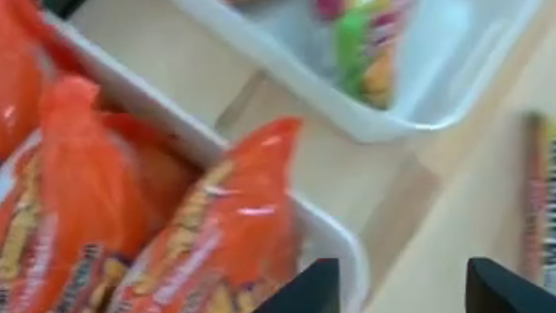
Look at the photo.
Point (x=255, y=114) — depth?
[A] 33 cm
[B] 54 cm
[C] 20 cm
Answer:
A
Q: distance between point (x=7, y=250) and point (x=255, y=114)?
[A] 15 cm
[B] 29 cm
[C] 4 cm
[D] 8 cm
Answer:
A
What's the distance to point (x=126, y=229) from the camera position?
[A] 22 cm
[B] 15 cm
Answer:
A
